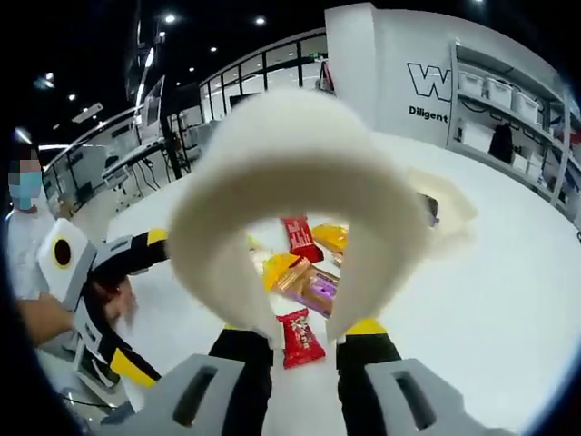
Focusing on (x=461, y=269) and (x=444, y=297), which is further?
(x=461, y=269)

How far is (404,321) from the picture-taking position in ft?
0.45

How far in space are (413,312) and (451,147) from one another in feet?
7.02

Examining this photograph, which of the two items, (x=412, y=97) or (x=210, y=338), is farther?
(x=412, y=97)

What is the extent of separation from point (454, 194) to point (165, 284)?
18.32 inches

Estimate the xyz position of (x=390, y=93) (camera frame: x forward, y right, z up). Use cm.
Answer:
(181.3, 115.1, 171.2)

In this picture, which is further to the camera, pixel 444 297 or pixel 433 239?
pixel 433 239

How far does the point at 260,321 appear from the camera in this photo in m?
0.07

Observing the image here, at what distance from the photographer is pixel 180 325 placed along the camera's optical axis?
0.14 metres

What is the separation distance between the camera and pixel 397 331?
132 mm

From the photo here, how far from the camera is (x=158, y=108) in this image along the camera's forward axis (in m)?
0.43

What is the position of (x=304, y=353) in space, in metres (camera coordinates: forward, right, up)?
(0.121, 0.003, -0.095)

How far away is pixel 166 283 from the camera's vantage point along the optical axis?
18.4 cm

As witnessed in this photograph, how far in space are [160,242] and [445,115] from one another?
2.70 metres

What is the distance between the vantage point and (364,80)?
173.8 centimetres

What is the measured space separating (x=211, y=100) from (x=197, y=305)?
20.339 ft

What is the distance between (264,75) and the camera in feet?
10.19
